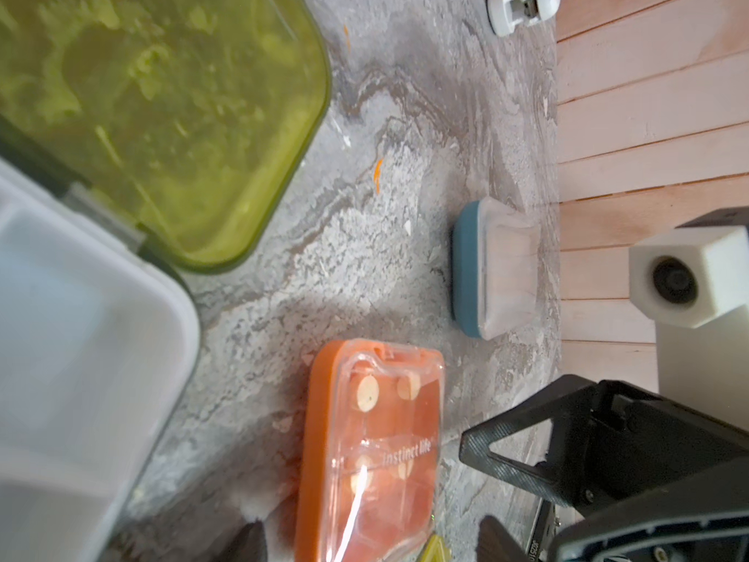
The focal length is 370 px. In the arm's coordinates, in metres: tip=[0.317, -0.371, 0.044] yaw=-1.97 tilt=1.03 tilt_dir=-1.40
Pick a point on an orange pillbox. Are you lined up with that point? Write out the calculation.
Orange pillbox: pixel (367, 466)
Spot straight below the gripper: (347, 524)
Error right in the image ~ 0.008 m
Error up in the image ~ 0.012 m
Image right, in the arm's axes = (cos(yaw), sin(yaw)) = (cos(-1.97), sin(-1.97)) = (-0.389, -0.921)
Image up, in the arm's axes = (-sin(yaw), cos(yaw)) = (0.921, -0.389)
Move = error right * image right + error up * image up = 0.008 * (-0.389, -0.921) + 0.012 * (0.921, -0.389) = (0.008, -0.012) m
New position = tip + move = (0.317, -0.371) + (0.008, -0.012) = (0.325, -0.383) m
Distance to move = sqrt(0.008**2 + (-0.012)**2) = 0.014 m
Lined up (within 0.02 m)? 0.014 < 0.02, so yes
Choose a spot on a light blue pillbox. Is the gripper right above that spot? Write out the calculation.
Light blue pillbox: pixel (491, 267)
Spot straight below the gripper: (347, 524)
Error right in the image ~ 0.111 m
Error up in the image ~ 0.078 m
Image right, in the arm's axes = (cos(yaw), sin(yaw)) = (cos(-1.97), sin(-1.97)) = (-0.389, -0.921)
Image up, in the arm's axes = (-sin(yaw), cos(yaw)) = (0.921, -0.389)
Move = error right * image right + error up * image up = 0.111 * (-0.389, -0.921) + 0.078 * (0.921, -0.389) = (0.029, -0.133) m
New position = tip + move = (0.317, -0.371) + (0.029, -0.133) = (0.346, -0.504) m
Distance to move = sqrt(0.029**2 + (-0.133)**2) = 0.136 m
Lined up (within 0.02 m)? 0.136 >= 0.02, so no
